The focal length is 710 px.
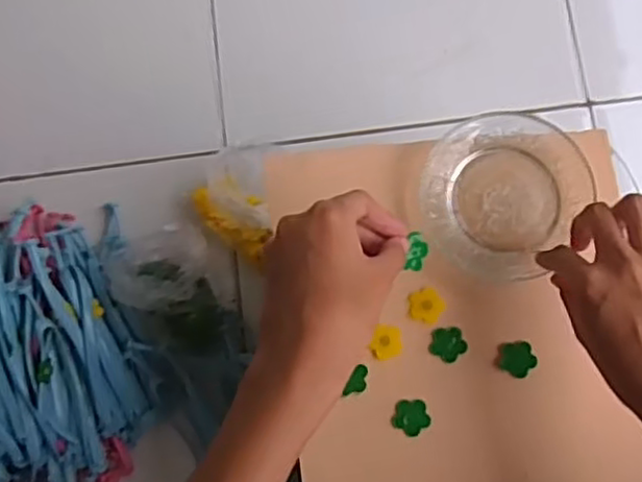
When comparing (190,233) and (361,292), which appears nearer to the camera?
(361,292)

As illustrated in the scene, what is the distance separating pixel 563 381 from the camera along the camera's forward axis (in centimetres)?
45.1

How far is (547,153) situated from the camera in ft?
1.568

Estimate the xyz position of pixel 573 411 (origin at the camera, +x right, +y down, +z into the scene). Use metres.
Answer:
(0.162, 0.109, 0.445)

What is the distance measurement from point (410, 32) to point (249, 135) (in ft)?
0.701

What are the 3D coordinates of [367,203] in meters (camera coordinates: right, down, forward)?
(0.026, -0.020, 0.390)

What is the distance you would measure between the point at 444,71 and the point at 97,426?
510 millimetres

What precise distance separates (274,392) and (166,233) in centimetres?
41.7

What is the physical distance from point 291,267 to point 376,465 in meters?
0.182

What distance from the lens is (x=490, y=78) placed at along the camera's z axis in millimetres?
761

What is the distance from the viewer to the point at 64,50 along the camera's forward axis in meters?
0.805

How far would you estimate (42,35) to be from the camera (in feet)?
2.635

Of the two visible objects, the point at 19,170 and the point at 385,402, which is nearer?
the point at 385,402

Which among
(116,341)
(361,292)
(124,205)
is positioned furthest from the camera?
(124,205)

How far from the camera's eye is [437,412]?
0.458m

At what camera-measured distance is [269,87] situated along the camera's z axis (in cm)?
79.7

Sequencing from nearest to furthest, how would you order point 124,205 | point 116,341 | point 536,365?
point 536,365 < point 116,341 < point 124,205

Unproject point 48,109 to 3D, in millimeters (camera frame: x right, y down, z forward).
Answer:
(-299, -145, 795)

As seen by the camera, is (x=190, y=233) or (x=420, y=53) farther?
(x=420, y=53)

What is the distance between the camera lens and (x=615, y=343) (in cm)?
36.9

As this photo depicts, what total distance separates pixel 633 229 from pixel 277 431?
8.96 inches

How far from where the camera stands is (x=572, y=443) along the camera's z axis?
1.446 ft

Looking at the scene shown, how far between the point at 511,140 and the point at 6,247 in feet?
1.459
